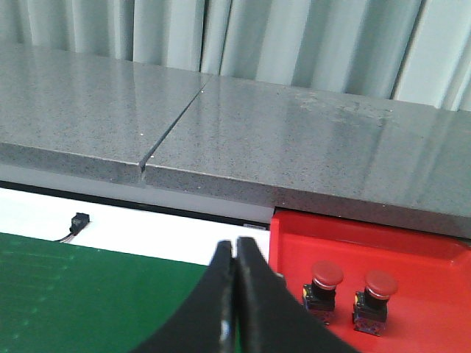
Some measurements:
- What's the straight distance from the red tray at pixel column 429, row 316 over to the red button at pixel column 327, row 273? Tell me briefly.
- Approximately 17.6 cm.
